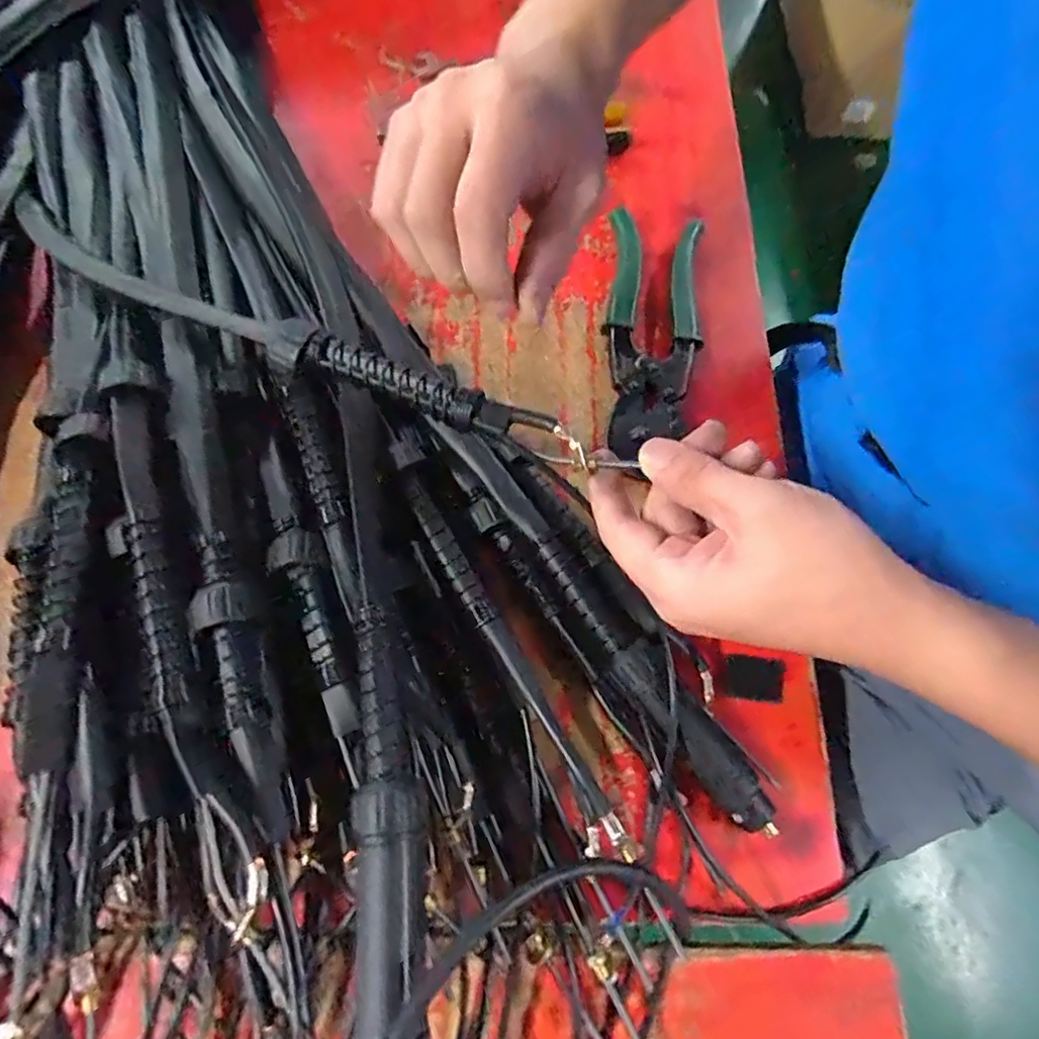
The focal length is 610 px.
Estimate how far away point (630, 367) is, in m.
0.426
